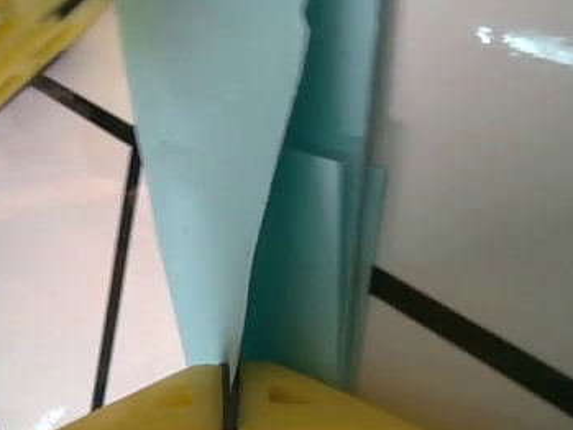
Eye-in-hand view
### how far is it pixel x=335, y=397 to the paper plane seen at x=227, y=91
Answer in a sentence.
The actual distance between pixel x=335, y=397 and the paper plane seen at x=227, y=91 is close to 4.2cm.

### The paper plane seen at x=227, y=91 — depth? Answer in a sentence.
From the lens, the paper plane seen at x=227, y=91 is about 8.9cm away.

### Depth to pixel x=294, y=117, please. Answer in a sentence.
From where the picture was taken, pixel x=294, y=117 is about 8.4cm away.

### How far is pixel x=393, y=286 from me, looking through this camera? Answer in a sentence.
The distance between the lens and pixel x=393, y=286 is 8.3cm.

### distance from camera to pixel x=532, y=348? Answer in a sentence.
The camera is separated from pixel x=532, y=348 by 7.3cm.

